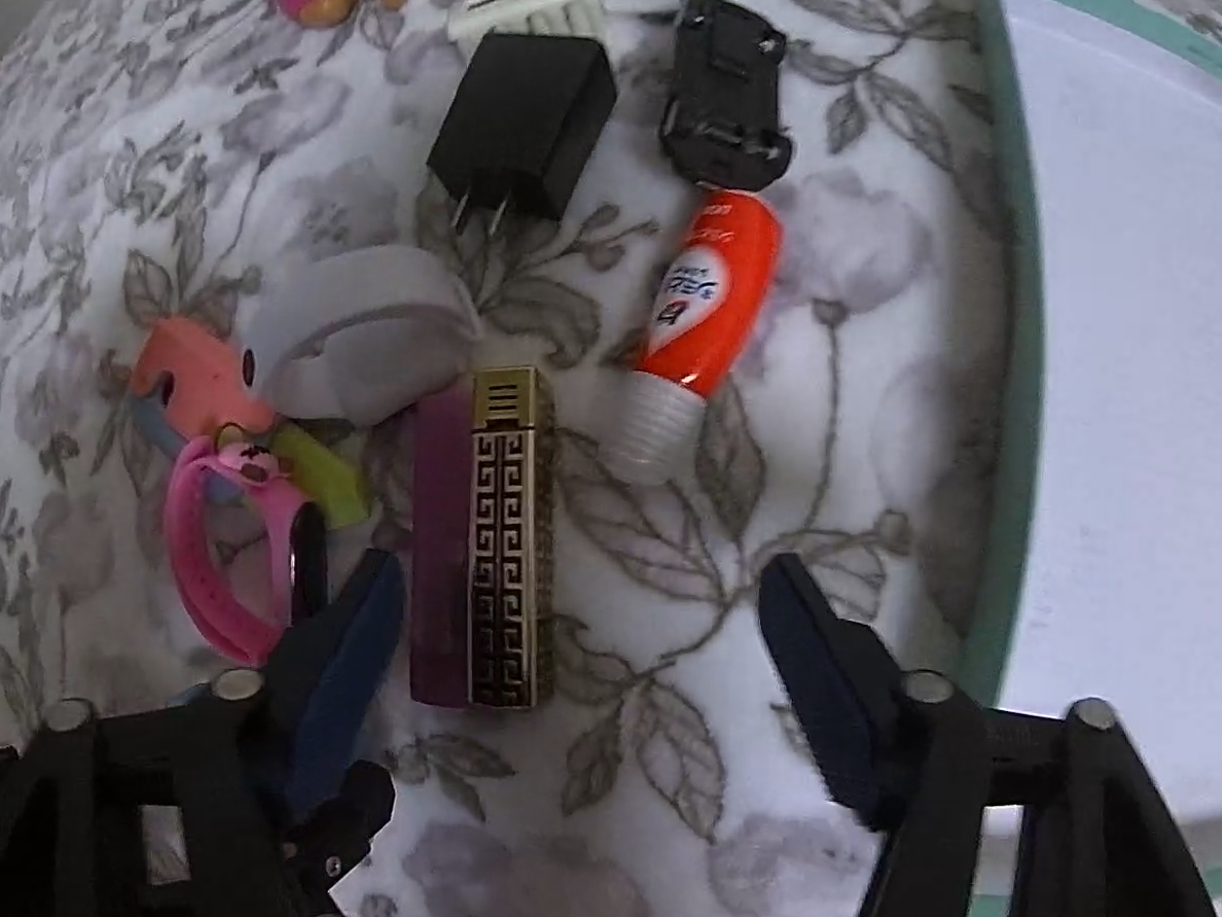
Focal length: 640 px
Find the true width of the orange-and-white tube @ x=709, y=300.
2.1 cm
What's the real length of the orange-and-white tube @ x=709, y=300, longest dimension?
7.6 cm
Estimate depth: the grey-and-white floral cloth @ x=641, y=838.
12.7 cm
